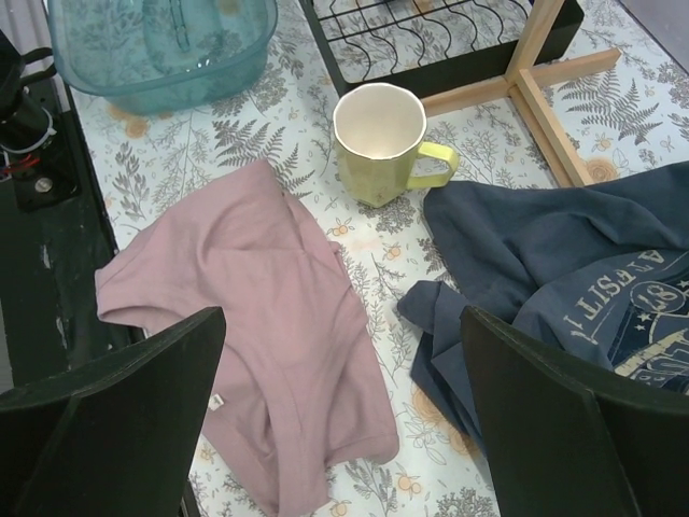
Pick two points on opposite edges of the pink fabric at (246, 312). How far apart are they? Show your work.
True size ~ 30.1 cm
Endpoints: (164, 215), (367, 457)
Size in the image = sqrt((367 - 164)**2 + (457 - 215)**2) = 316 px
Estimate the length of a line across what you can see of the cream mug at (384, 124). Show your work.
True size ~ 10.5 cm
Endpoints: (371, 84), (406, 189)
Size in the image = sqrt((406 - 371)**2 + (189 - 84)**2) = 111 px
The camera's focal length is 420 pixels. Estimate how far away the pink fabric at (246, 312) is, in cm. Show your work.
Depth = focal length * true size / size in the image = 420 * 30.1 / 316 = 40.0 cm
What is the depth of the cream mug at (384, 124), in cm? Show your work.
Depth = focal length * true size / size in the image = 420 * 10.5 / 111 = 39.7 cm
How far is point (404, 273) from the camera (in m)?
0.44
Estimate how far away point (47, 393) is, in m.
0.07
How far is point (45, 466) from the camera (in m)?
0.06
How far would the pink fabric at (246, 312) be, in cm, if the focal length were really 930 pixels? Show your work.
Depth = focal length * true size / size in the image = 930 * 30.1 / 316 = 88.6 cm
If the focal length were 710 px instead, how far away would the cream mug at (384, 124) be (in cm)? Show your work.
Depth = focal length * true size / size in the image = 710 * 10.5 / 111 = 67.2 cm
